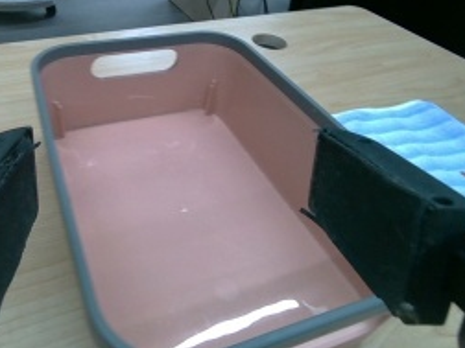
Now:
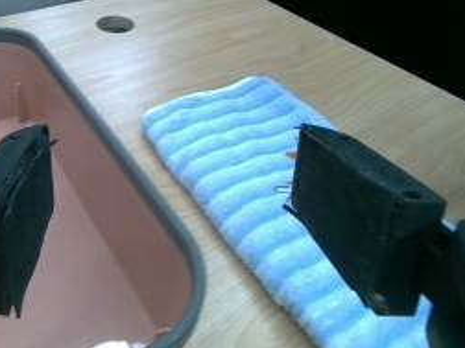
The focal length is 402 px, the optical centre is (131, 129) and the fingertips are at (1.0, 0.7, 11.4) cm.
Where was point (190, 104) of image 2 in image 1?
[361, 117]
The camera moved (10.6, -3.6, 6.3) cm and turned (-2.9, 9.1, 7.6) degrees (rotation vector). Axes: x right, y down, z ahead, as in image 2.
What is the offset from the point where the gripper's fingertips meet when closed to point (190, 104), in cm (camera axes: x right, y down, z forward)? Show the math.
Match in image 1: (361, 117)
Lens distortion: small
Corrected for the turn = (361, 117) rotated by (2.9, -9.1, -7.6) degrees = (279, 74)
Parallax in x = 279 - 190 = 89 px
Pixels from centre = 279 - 131 = 148 px
Depth = (focal length * move right - pixels from centre * move ahead) / parallax = (402 * 10.6 - 148 * 6.3) / 89 = (4261.2 - 932.4) / 89 = 3328.8 / 89 = 37.4 cm
Right of the camera = (x - centre x) * depth / focal length = (190 - 131) * 37.4 / 402 = 5.5 cm
Down from the camera = (y - centre y) * depth / focal length = (104 - 129) * 37.4 / 402 = -2.3 cm
Offset = (right, down, depth) - fingertips = (5.5, -2.3, 37.4) - (1.0, 0.7, 11.4) = (4.5, -3.0, 26.0) cm
Between the fingers? no
